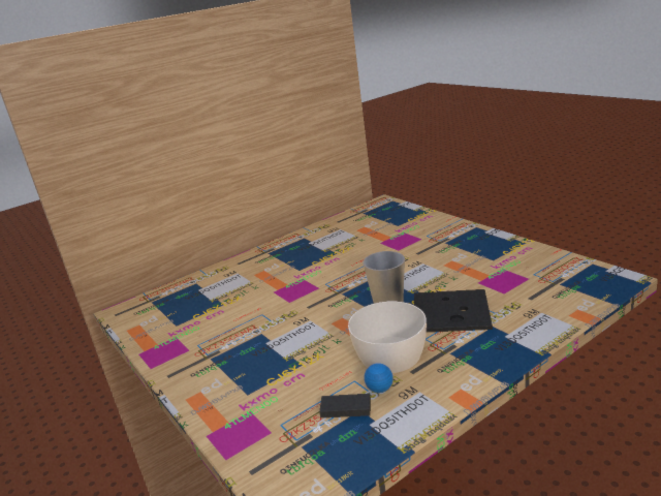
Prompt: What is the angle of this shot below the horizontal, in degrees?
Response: 25°.

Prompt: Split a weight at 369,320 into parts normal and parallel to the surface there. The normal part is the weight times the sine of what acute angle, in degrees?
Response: 9°.

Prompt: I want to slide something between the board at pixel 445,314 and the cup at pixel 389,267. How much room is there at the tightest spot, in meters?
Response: 0.02 m.

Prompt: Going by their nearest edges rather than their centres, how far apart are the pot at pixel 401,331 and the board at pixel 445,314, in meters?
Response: 0.02 m.

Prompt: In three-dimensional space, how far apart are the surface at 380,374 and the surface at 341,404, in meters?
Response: 0.07 m.

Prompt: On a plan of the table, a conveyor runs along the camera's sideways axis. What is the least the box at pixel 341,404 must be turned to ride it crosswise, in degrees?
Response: 82°.

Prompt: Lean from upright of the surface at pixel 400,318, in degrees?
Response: 11°.

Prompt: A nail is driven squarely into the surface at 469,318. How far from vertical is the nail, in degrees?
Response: 1°.

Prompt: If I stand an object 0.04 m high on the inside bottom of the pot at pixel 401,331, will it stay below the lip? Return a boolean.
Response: True

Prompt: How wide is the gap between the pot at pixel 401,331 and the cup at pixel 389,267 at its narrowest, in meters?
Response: 0.06 m.

